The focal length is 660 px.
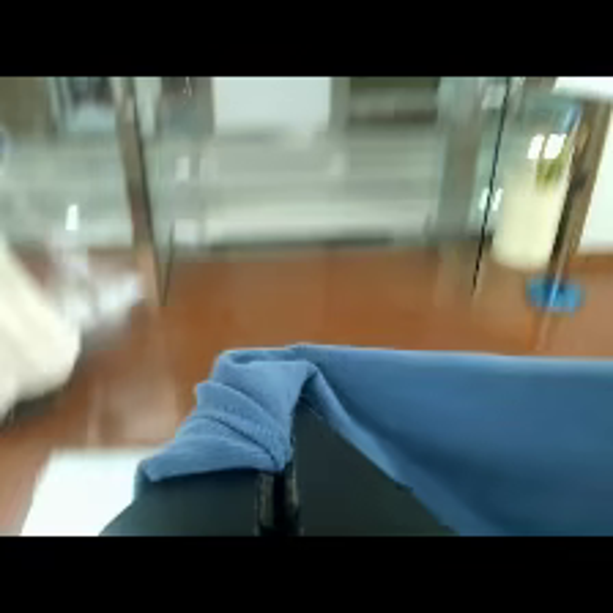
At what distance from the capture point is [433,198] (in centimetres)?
112.7

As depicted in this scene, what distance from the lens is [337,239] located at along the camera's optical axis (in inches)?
44.51

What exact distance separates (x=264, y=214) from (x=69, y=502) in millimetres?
631

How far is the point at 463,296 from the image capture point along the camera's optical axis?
0.957 metres

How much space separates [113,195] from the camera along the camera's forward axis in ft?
3.483

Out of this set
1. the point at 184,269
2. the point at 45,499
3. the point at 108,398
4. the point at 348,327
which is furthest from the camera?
the point at 184,269

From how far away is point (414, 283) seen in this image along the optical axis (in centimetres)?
99.5

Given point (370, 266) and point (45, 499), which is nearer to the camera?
point (45, 499)

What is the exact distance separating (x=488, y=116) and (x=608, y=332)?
1.205 feet

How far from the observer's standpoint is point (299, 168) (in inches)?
42.61

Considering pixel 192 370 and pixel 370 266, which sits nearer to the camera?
pixel 192 370

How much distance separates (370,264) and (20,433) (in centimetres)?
58.4

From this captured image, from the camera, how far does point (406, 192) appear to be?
44.06 inches

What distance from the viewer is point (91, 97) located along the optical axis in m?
0.981

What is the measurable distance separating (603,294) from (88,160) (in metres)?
0.803

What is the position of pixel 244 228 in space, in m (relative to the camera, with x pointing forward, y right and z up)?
(1.125, -0.069, 0.152)

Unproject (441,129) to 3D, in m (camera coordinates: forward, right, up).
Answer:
(1.070, 0.255, 0.306)

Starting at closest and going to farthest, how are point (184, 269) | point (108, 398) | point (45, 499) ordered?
point (45, 499) → point (108, 398) → point (184, 269)

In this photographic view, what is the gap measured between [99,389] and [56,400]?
1.96 inches

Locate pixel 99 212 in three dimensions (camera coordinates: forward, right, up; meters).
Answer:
(1.073, -0.303, 0.172)

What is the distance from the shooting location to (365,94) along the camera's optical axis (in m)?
1.034

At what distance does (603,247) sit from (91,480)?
0.904 m

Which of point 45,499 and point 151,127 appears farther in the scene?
point 151,127
